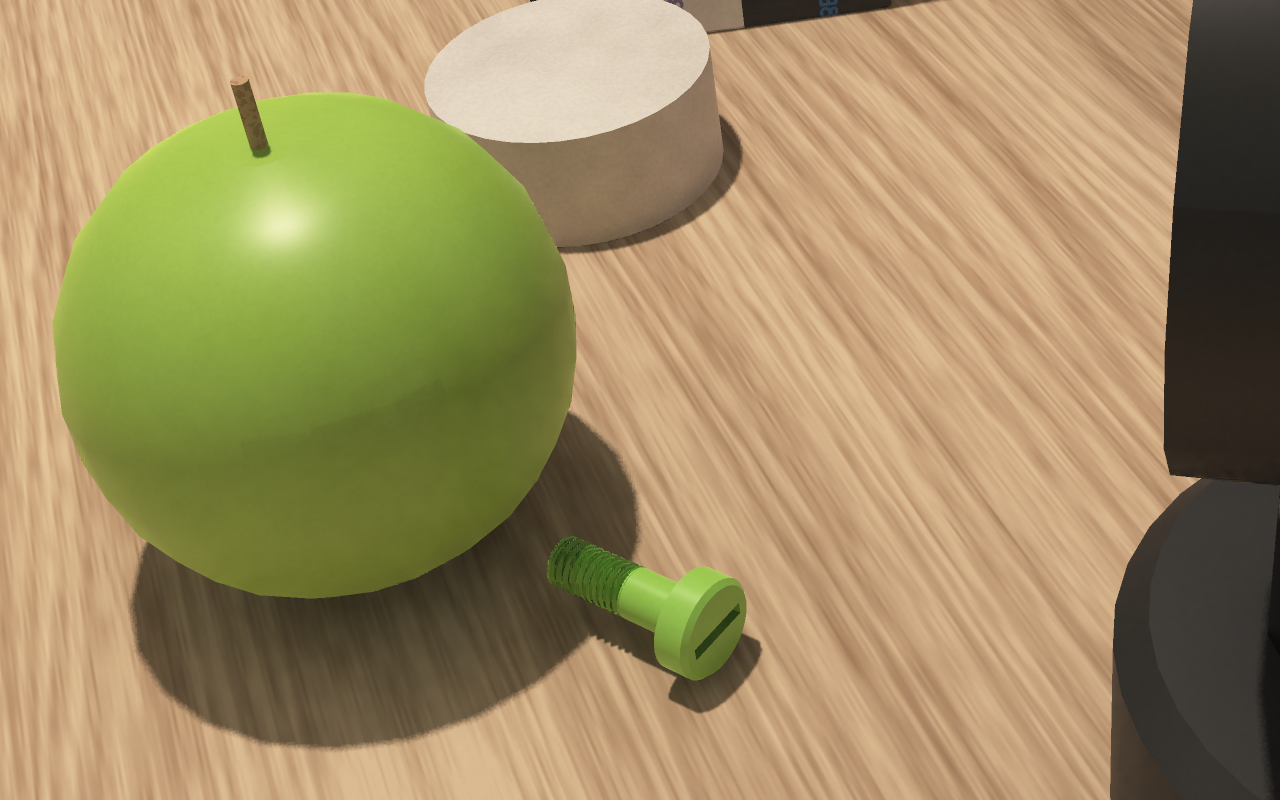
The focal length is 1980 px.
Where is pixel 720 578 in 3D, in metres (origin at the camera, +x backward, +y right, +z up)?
(-0.272, 0.011, -0.024)

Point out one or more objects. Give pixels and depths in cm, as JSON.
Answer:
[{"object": "cap", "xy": [588, 110], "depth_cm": 35.5}]

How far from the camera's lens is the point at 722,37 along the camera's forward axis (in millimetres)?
415

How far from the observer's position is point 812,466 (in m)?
0.308

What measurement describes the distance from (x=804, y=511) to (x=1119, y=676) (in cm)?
8.1

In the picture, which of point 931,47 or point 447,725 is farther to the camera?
point 931,47

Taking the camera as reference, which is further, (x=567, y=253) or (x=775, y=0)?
(x=775, y=0)

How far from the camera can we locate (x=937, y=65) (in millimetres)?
394

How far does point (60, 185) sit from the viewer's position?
0.406 metres

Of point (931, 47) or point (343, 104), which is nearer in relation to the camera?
point (343, 104)

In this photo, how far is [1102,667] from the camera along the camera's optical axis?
0.883 feet

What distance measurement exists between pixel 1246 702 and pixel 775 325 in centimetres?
13.6

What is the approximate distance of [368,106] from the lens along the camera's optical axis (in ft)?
0.921

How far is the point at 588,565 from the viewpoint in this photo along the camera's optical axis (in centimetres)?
28.2

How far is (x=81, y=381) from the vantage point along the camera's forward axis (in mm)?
268

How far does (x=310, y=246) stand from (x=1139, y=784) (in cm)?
12.2

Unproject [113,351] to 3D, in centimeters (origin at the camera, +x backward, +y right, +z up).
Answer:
(-26.2, -7.0, 0.6)

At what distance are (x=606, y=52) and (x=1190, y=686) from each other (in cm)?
19.1
